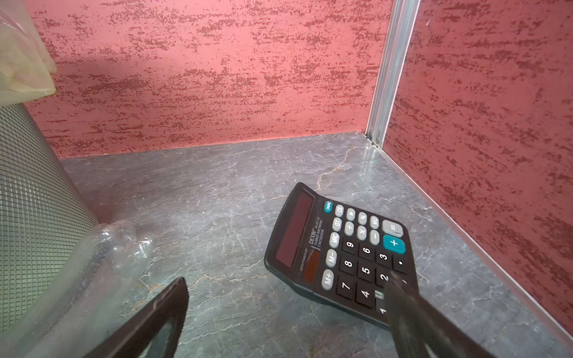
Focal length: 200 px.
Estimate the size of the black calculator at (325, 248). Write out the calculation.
Physical span ≈ 14.5 cm
Edge pixels: (273, 228), (417, 285)
Span in the image = √((417 − 273)² + (285 − 228)²) = 155 px
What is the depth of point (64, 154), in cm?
44.1
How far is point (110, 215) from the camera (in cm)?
29.0
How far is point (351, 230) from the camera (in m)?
0.227
